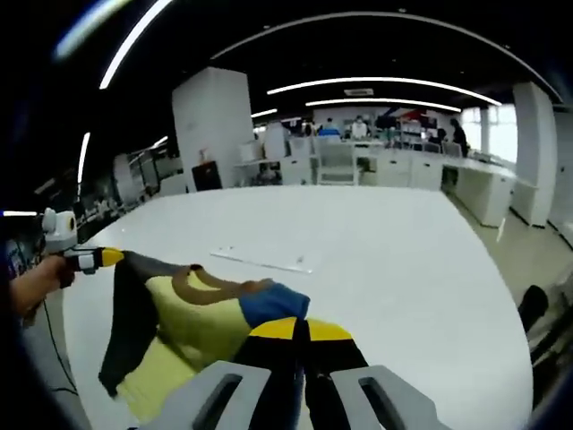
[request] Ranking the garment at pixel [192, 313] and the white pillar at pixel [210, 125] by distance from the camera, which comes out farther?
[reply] The white pillar.
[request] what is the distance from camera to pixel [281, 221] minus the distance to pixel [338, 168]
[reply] About -1476 mm.
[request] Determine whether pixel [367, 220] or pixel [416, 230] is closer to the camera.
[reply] Pixel [416, 230].
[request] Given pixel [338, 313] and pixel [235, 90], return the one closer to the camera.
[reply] Pixel [338, 313].
